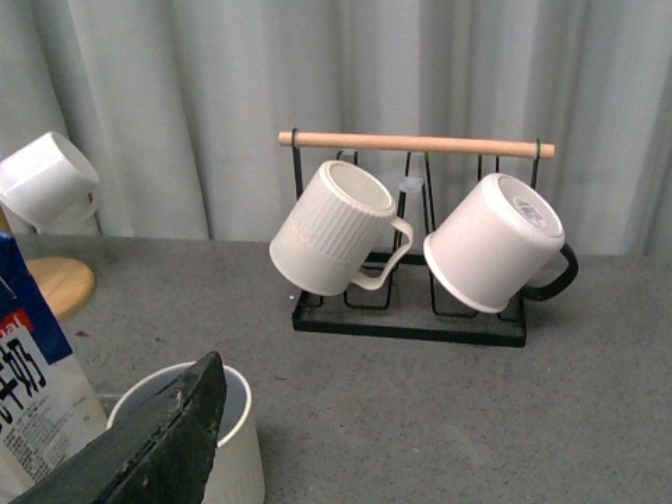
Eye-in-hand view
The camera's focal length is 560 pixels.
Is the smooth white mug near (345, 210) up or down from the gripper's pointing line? Down.
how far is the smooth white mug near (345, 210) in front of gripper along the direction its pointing 32.6cm.
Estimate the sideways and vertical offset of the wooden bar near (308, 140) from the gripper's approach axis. Left: 9.2cm, then down: 10.8cm.
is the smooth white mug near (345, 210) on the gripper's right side No.
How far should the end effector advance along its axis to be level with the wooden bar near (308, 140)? 41.8cm.
